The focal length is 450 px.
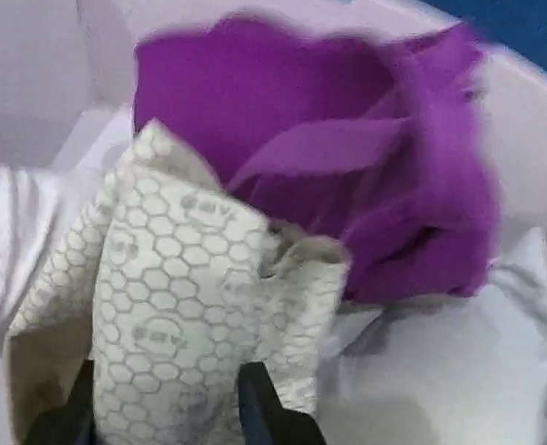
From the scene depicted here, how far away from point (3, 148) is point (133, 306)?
0.412ft

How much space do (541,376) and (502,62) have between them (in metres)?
0.154

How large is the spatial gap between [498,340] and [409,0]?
0.717 ft

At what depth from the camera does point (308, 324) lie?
0.119m

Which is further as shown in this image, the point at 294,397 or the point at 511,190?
the point at 511,190

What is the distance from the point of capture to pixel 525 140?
179 mm

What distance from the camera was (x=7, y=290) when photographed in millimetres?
135

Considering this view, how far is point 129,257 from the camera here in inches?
3.65

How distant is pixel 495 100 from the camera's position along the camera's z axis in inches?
6.72

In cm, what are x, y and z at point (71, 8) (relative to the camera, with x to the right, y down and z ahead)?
(-8.8, -10.2, 17.8)

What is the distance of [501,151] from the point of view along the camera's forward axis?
0.188 metres

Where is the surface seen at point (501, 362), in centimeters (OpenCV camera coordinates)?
(11.8, 6.5, 19.9)

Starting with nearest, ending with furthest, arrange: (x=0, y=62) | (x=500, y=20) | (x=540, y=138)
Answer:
(x=0, y=62)
(x=540, y=138)
(x=500, y=20)

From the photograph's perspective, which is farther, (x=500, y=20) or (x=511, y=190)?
(x=500, y=20)

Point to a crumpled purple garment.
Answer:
(335, 156)

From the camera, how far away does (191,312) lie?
95mm

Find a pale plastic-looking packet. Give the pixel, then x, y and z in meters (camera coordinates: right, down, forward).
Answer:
[473, 393], at (0.099, 0.076, 0.189)

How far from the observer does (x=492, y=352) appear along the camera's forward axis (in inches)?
7.86

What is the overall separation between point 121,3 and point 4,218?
0.115 metres
